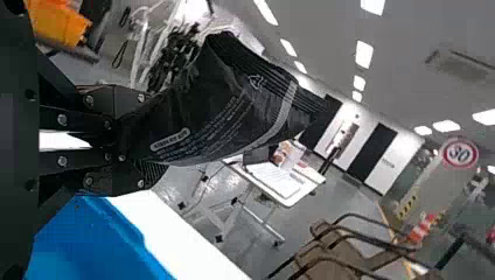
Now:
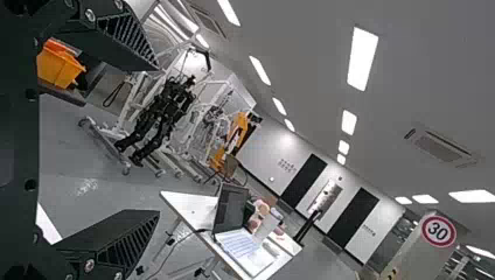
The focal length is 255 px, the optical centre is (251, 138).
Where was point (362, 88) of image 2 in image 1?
[379, 12]
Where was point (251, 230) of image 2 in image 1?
[277, 163]
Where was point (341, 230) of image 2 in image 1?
[360, 166]
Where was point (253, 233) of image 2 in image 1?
[280, 166]
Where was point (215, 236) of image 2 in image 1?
[246, 167]
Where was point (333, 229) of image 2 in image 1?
[352, 165]
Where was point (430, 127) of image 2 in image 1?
[455, 46]
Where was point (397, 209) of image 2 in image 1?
[416, 140]
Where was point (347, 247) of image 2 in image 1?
[366, 181]
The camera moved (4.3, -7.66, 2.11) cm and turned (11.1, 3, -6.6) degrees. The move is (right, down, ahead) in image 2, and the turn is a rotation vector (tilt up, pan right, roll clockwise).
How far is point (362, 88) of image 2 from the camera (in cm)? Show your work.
Same point in image 1: (379, 12)
Lens distortion: small
Without the rotation = (379, 12) rotated by (-11.1, -3, 6.6) degrees = (365, 84)
Shift in y = 84 - 88 = -4 px, too small to triangulate
Depth ≈ 349.4 cm
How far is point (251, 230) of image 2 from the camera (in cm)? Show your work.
Same point in image 1: (277, 163)
Lens distortion: small
Without the rotation = (277, 163) rotated by (-11.1, -3, 6.6) degrees = (258, 216)
Shift in y = 216 - 230 = -14 px
Pixels from centre = 216 - 138 = 78 px
Depth = (focal length * move down - pixels from centre * move ahead) / shift = (255 * (-7.66) - 78 * 2.11) / (-14) = (-1953.3 - 164.58) / (-14) = -2117.88 / (-14) = 151.3 cm
